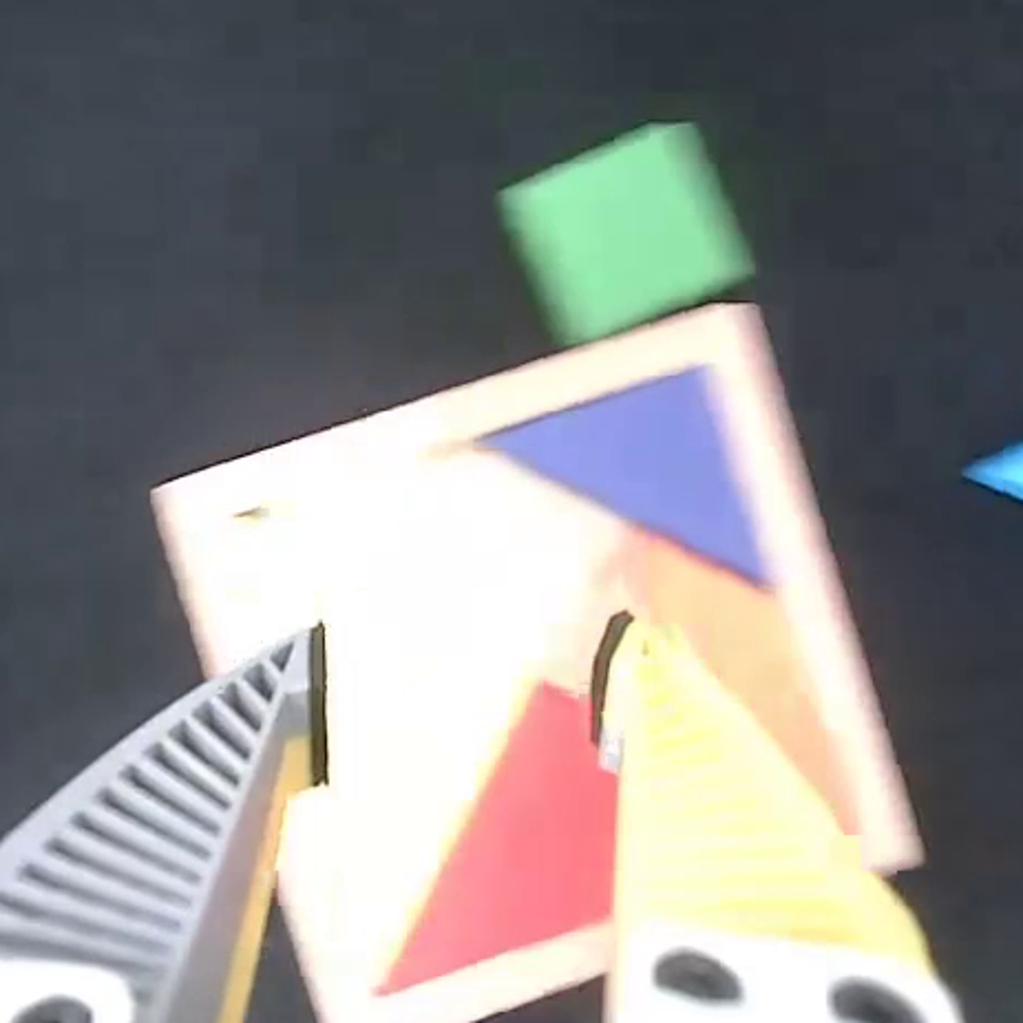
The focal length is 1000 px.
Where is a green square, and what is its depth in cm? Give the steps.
Pixel: (626, 230)
Edges: (533, 275), (719, 192)
Apparent size = √((719 − 533)² + (275 − 192)²) = 204 px
Real size ≈ 4.3 cm
Distance = focal length × real size / apparent size = 1000 × 4.3 / 204 = 21.1 cm
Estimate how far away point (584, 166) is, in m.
0.212
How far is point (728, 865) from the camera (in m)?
0.087
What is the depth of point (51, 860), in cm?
8.7
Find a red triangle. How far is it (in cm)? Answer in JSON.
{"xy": [526, 871], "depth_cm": 20.4}
